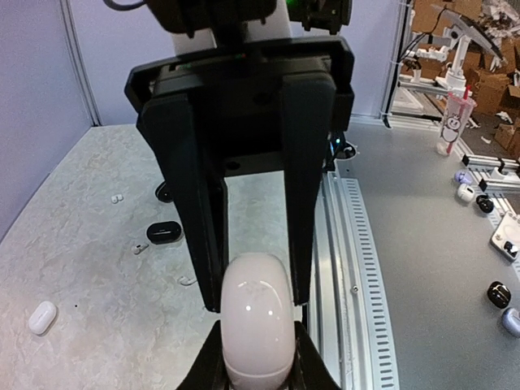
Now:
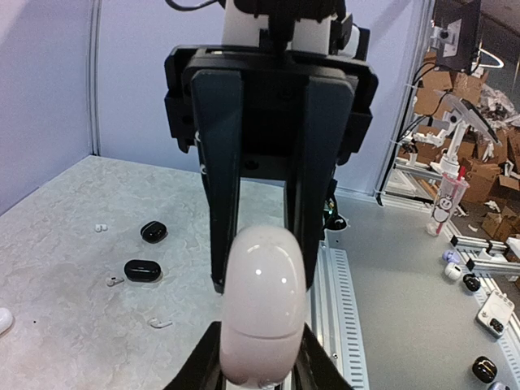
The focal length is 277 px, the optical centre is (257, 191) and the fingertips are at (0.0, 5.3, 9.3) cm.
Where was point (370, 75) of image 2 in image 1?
[343, 51]
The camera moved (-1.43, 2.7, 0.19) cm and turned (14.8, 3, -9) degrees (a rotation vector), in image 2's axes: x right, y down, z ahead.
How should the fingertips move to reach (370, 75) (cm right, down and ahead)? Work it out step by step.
Match in image 1: (343, 51)
Lens distortion: noticeable, but triangulation still works here
Corrected for the turn = (343, 51) rotated by (-14.8, -3, 9) degrees = (334, 145)
Shift in y = 145 - 75 = 70 px
Pixels from centre = 145 - 191 = -46 px
Depth = (focal length * move down - pixels from centre * move ahead) / shift = (277 * 2.7 - (-46) * 0.19) / 70 = (747.9 - (-8.74)) / 70 = 756.64 / 70 = 10.8 cm
Right of the camera ~ 4.9 cm
Down from the camera ~ -5.1 cm
From the fingertips = (right, down, depth) - fingertips = (4.9, -5.1, 10.8) - (0.0, 5.3, 9.3) = (4.9, -10.4, 1.5) cm
Between the fingers? no
